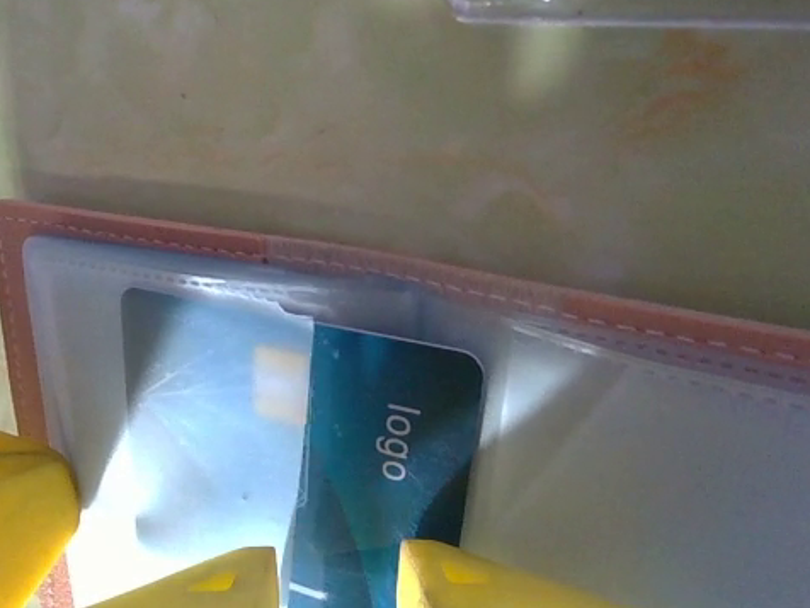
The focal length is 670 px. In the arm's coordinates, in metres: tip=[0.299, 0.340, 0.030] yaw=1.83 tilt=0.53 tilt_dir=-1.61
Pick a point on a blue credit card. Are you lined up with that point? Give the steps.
Blue credit card: at (393, 404)
Going straight down, the gripper lands at: (365, 545)
Error right in the image ≈ 0.004 m
Error up in the image ≈ 0.023 m
Image right, in the arm's axes = (cos(yaw), sin(yaw)) = (cos(1.83), sin(1.83)) = (-0.256, 0.967)
Image up, in the arm's axes = (-sin(yaw), cos(yaw)) = (-0.967, -0.256)
Move = error right × image right + error up × image up = 0.004 × (-0.256, 0.967) + 0.023 × (-0.967, -0.256) = (-0.023, -0.002) m
Goal = tip + move = (0.299, 0.340) + (-0.023, -0.002) = (0.276, 0.338) m
Distance to move = √((-0.023)² + (-0.002)²) = 0.023 m
Lined up (within 0.02 m)? 0.023 ≥ 0.02, so no
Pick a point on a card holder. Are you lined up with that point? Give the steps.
Card holder: at (673, 455)
Going straight down, the gripper lands at: (365, 545)
Error right in the image ≈ 0.039 m
Error up in the image ≈ 0.020 m
Image right, in the arm's axes = (cos(yaw), sin(yaw)) = (cos(1.83), sin(1.83)) = (-0.256, 0.967)
Image up, in the arm's axes = (-sin(yaw), cos(yaw)) = (-0.967, -0.256)
Move = error right × image right + error up × image up = 0.039 × (-0.256, 0.967) + 0.020 × (-0.967, -0.256) = (-0.029, 0.033) m
Goal = tip + move = (0.299, 0.340) + (-0.029, 0.033) = (0.270, 0.373) m
Distance to move = √((-0.029)² + 0.033²) = 0.044 m
Lined up (within 0.02 m)? 0.044 ≥ 0.02, so no
